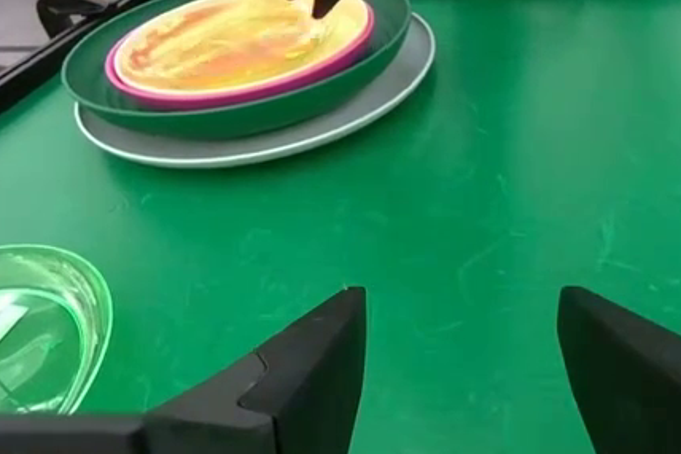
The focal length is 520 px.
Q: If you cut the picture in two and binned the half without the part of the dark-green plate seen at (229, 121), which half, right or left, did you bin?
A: Right.
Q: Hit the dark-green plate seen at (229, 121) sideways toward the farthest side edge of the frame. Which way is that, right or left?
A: Right.
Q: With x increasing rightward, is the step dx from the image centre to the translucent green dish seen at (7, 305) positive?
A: No.
